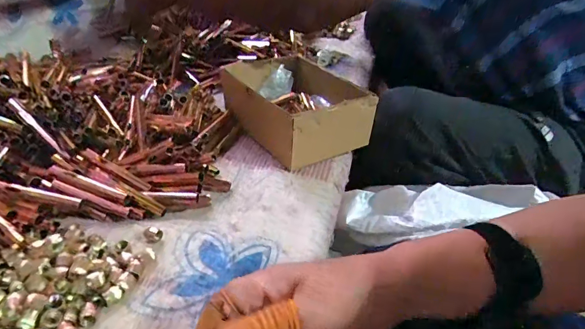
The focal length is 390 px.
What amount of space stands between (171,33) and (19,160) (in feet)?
1.26

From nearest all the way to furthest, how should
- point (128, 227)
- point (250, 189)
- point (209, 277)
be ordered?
1. point (209, 277)
2. point (128, 227)
3. point (250, 189)

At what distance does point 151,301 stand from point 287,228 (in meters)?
0.14

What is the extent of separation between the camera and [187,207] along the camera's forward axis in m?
0.40

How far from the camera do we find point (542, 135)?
57.1cm

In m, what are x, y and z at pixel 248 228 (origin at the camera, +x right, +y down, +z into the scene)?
(-0.042, 0.061, 0.370)

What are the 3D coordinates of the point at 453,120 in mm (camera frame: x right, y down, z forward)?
(234, -63, 563)

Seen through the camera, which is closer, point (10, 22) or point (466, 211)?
point (466, 211)

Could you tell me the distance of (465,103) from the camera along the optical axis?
556 mm

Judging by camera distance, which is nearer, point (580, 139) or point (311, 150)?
point (311, 150)

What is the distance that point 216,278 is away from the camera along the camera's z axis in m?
0.32

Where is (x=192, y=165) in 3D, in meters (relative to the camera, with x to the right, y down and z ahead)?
(-0.110, 0.001, 0.427)

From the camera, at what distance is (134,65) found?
2.192 ft

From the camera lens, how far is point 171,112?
0.51m

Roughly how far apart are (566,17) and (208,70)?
0.55m

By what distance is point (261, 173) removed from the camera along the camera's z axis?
0.46 meters

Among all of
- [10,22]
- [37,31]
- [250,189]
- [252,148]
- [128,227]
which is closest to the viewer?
[128,227]

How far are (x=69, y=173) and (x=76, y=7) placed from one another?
0.56 meters

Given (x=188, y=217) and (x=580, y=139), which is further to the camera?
(x=580, y=139)

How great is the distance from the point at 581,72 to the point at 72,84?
70.9 centimetres

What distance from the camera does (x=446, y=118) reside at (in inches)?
22.04

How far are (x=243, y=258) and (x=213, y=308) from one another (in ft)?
0.32

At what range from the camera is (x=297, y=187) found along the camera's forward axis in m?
0.44
